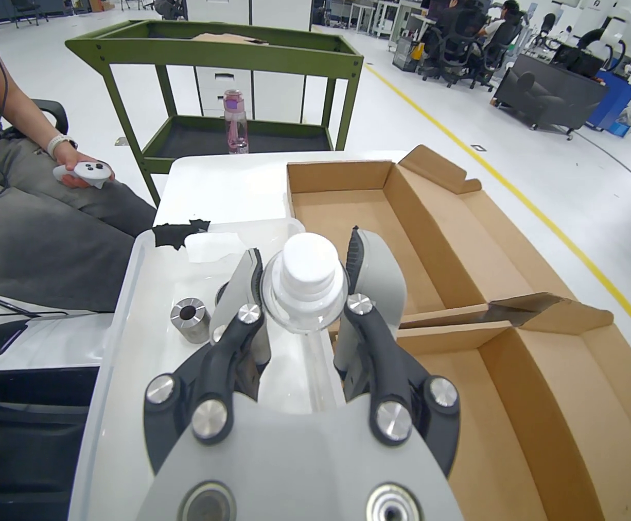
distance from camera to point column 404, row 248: 16.9 inches.
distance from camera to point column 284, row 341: 12.7 inches.
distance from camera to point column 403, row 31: 150.8 inches.
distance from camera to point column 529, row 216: 61.1 inches.
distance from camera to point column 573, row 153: 96.0 inches.
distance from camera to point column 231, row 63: 22.2 inches.
